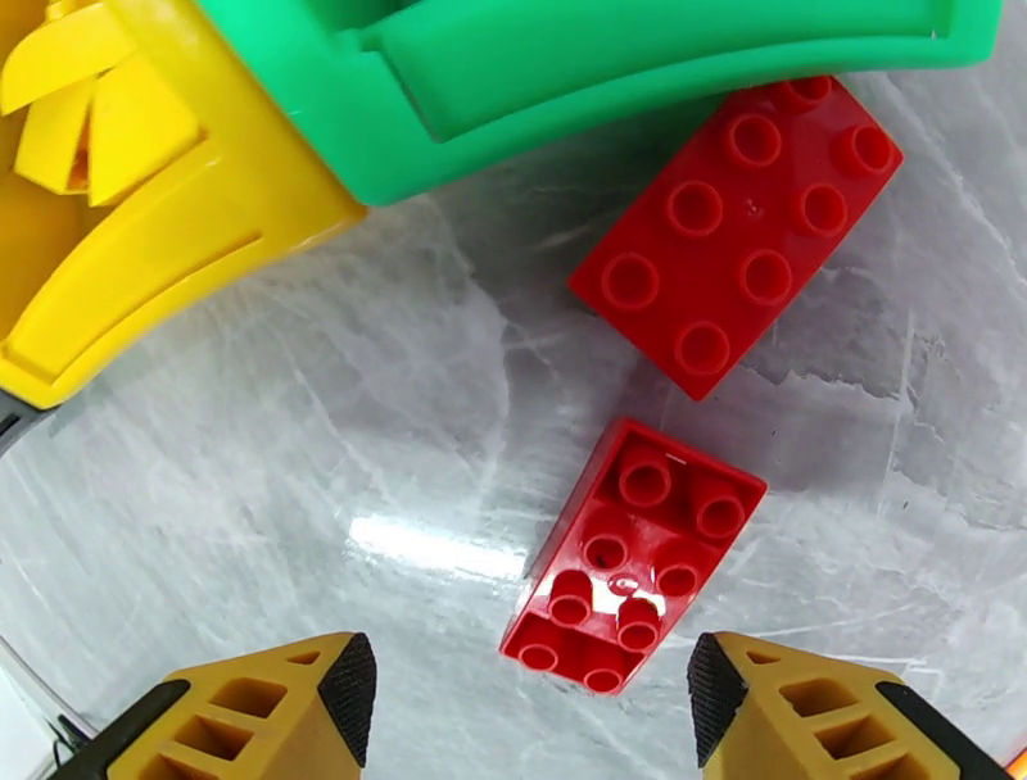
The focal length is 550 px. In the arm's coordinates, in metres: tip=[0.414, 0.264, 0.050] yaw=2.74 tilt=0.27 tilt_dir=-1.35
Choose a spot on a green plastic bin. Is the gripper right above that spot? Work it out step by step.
Green plastic bin: at (642, 63)
Spot straight below the gripper: (551, 614)
Offset right in the picture ~ 0.015 m
Offset up in the picture ~ 0.099 m
Picture right, in the arm's axes = (cos(yaw), sin(yaw)) = (cos(2.74), sin(2.74)) = (-0.920, 0.391)
Picture up, in the arm's axes = (-sin(yaw), cos(yaw)) = (-0.391, -0.920)
Move = offset right * picture right + offset up * picture up = 0.015 * (-0.920, 0.391) + 0.099 * (-0.391, -0.920) = (-0.053, -0.085) m
New position = tip + move = (0.414, 0.264) + (-0.053, -0.085) = (0.361, 0.179) m
Distance to move = sqrt((-0.053)**2 + (-0.085)**2) = 0.100 m
Lined up (within 0.02 m)? 0.100 >= 0.02, so no
